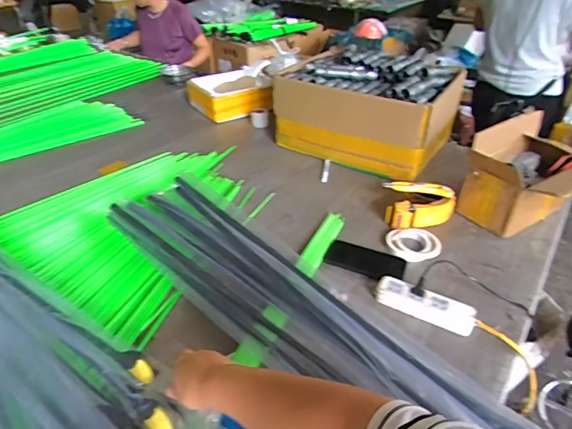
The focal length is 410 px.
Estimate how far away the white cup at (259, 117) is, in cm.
141.7
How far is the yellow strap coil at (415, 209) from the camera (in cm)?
96.2
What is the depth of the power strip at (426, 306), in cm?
76.3
